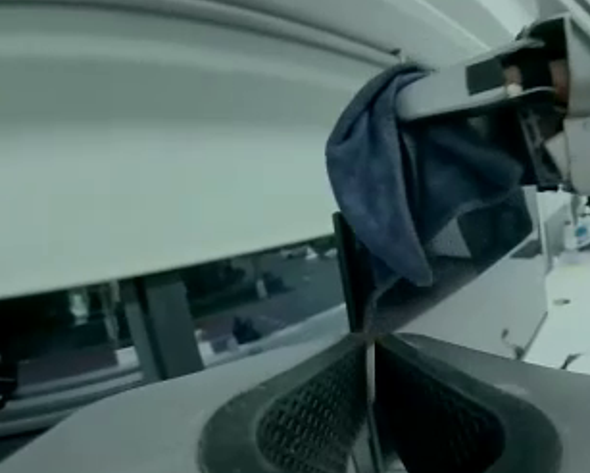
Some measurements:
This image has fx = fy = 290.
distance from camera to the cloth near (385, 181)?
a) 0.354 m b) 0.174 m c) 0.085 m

b

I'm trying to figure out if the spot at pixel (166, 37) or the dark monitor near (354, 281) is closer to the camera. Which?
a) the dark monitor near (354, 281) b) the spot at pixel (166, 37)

a

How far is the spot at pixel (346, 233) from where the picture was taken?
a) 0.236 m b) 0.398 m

a

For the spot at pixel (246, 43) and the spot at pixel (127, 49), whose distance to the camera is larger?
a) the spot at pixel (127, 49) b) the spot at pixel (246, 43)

b

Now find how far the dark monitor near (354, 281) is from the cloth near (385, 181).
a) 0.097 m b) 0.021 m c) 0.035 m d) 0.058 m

a

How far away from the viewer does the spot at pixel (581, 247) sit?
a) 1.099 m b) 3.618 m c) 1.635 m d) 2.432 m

a

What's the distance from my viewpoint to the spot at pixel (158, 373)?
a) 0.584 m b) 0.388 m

a

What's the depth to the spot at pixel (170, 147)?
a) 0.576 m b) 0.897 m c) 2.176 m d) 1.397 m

a

